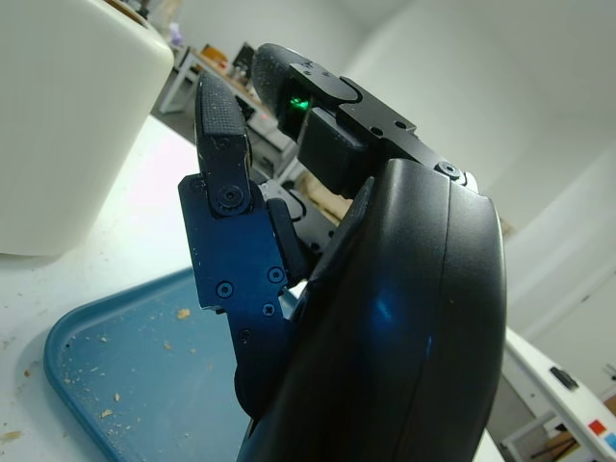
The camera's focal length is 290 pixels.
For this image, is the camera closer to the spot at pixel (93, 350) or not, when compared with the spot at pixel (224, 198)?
no
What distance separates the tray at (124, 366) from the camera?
0.6 feet
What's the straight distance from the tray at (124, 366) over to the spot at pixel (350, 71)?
10.0 feet
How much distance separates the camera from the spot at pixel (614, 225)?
8.0 feet
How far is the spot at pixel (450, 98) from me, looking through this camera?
9.1 feet
